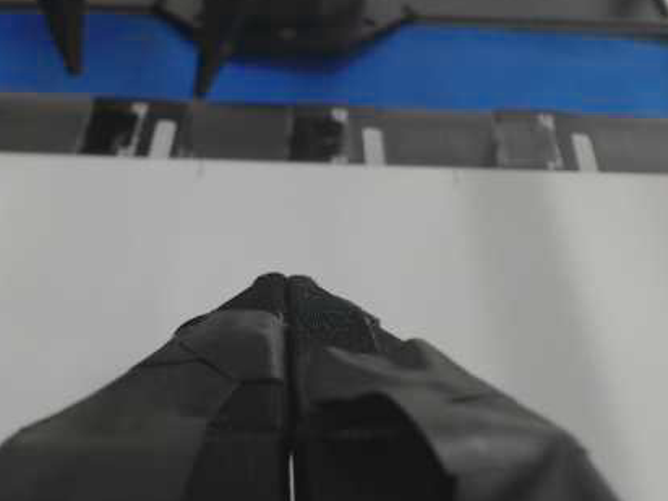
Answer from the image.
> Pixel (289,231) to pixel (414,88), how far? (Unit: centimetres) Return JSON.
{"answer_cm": 37.8}
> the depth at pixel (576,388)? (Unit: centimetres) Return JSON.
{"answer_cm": 32.8}
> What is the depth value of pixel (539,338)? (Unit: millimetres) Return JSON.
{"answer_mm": 345}
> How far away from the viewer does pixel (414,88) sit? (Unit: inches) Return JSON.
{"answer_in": 28.9}
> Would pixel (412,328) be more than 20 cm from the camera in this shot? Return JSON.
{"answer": true}
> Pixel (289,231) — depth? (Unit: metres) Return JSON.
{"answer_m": 0.380}
